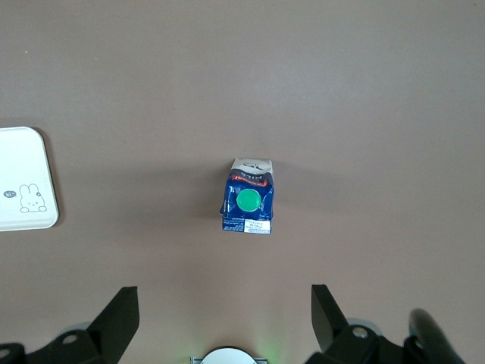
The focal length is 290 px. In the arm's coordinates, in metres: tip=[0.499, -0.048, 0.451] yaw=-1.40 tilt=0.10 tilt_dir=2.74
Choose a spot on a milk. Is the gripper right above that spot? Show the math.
Milk: pixel (248, 200)
Spot straight below the gripper: (244, 189)
Error right in the image ≈ 0.006 m
Error up in the image ≈ -0.014 m
Image right, in the arm's axes = (cos(yaw), sin(yaw)) = (cos(-1.40), sin(-1.40)) = (0.170, -0.985)
Image up, in the arm's axes = (-sin(yaw), cos(yaw)) = (0.985, 0.170)
Move = error right * image right + error up * image up = 0.006 * (0.170, -0.985) + (-0.014) * (0.985, 0.170) = (-0.013, -0.008) m
New position = tip + move = (0.499, -0.048) + (-0.013, -0.008) = (0.486, -0.056) m
Length of the move = sqrt((-0.013)^2 + (-0.008)^2) = 0.015 m
Lined up (within 0.02 m)? 0.015 < 0.02, so yes
